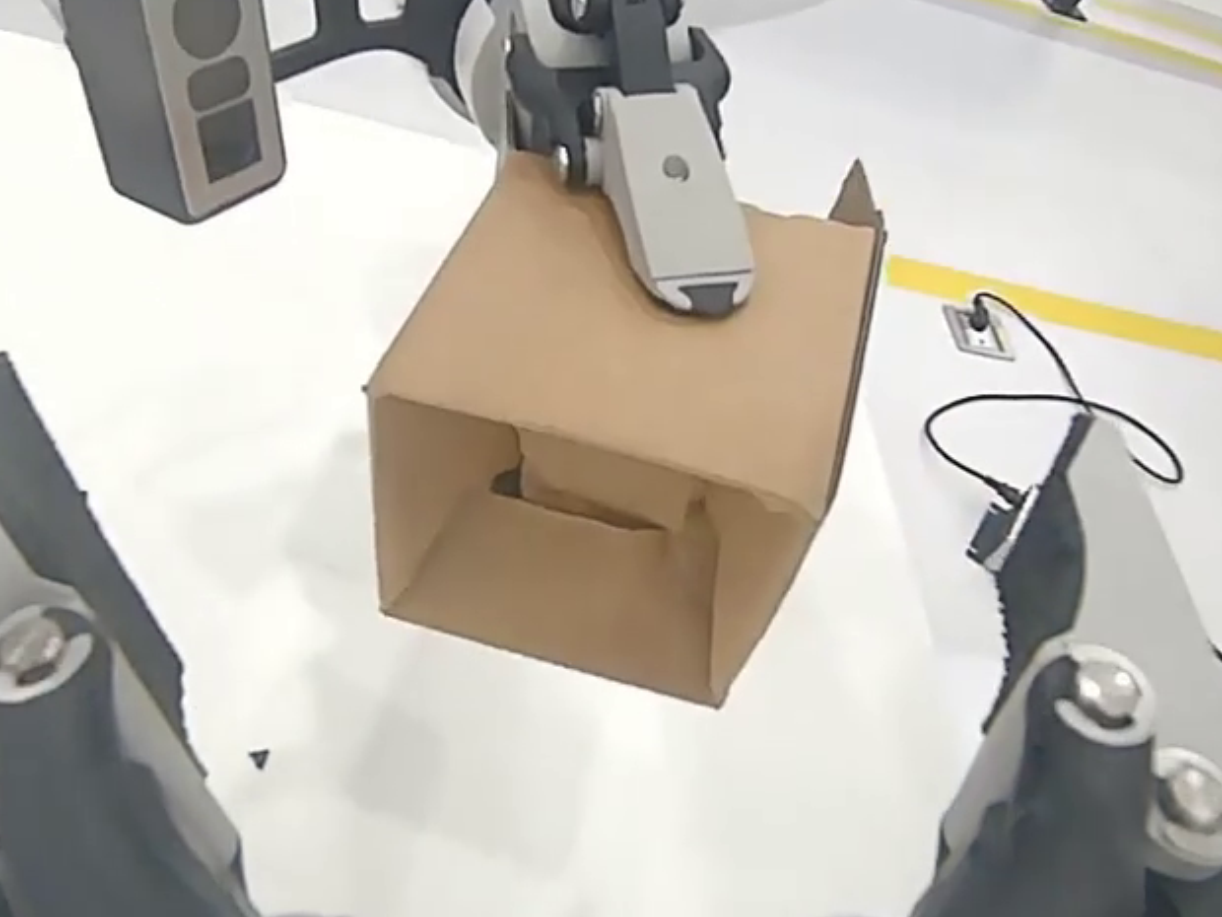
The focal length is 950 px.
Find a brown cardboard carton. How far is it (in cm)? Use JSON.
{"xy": [564, 290], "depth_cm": 17.9}
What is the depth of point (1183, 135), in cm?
254.3
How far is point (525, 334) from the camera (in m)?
0.170
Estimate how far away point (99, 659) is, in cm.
7.9
